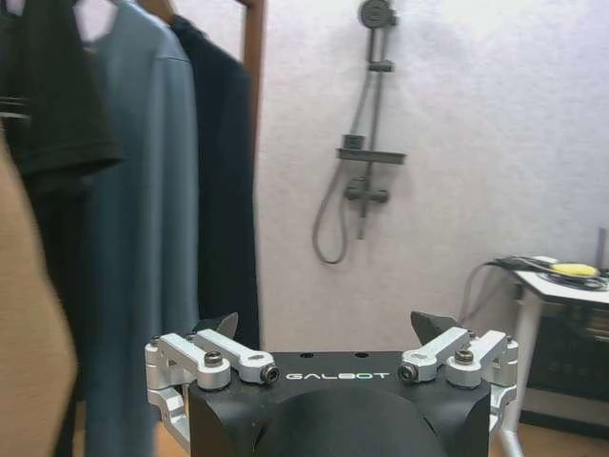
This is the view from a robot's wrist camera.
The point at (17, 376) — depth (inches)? It's about 12.1 in away.
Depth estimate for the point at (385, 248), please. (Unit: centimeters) I'd say 142.7 cm.
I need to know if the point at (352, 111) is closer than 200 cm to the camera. yes
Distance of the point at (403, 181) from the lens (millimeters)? It's roughly 1372 mm from the lens.
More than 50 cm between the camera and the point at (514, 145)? yes
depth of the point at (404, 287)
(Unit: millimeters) Roughly 1435 mm.
